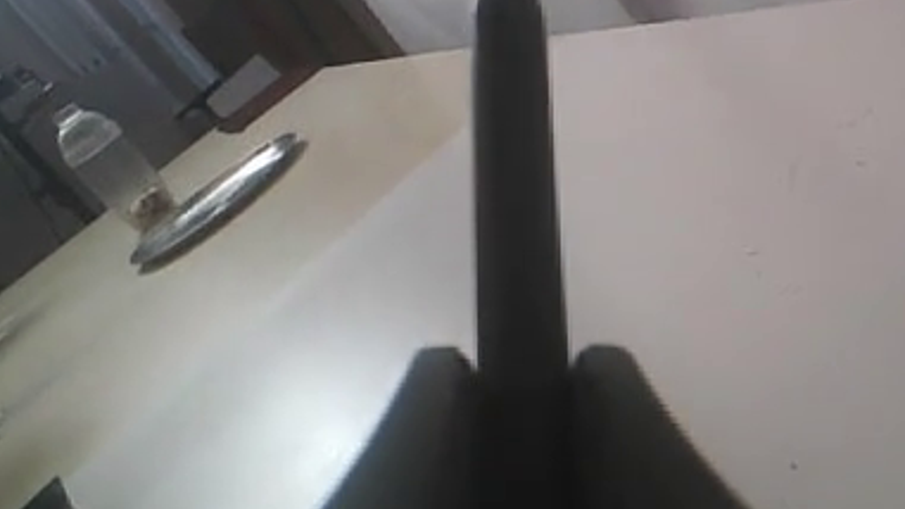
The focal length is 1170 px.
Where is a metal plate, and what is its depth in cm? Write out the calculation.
Pixel: (214, 200)
Opposite edges: (136, 263), (300, 140)
Apparent span = sqrt((300 - 136)^2 + (263 - 140)^2) = 205 px
Actual span ≈ 26.3 cm
Distance from the camera = focal length * actual span / apparent span = 1170 * 26.3 / 205 = 150.1 cm
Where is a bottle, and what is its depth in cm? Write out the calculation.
Pixel: (100, 153)
Opposite edges: (89, 185), (134, 146)
Apparent span = sqrt((134 - 89)^2 + (185 - 146)^2) = 60 px
Actual span ≈ 8.7 cm
Distance from the camera = focal length * actual span / apparent span = 1170 * 8.7 / 60 = 169.7 cm
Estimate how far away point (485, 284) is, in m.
0.116
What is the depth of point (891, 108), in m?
0.541
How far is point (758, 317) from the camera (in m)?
0.460
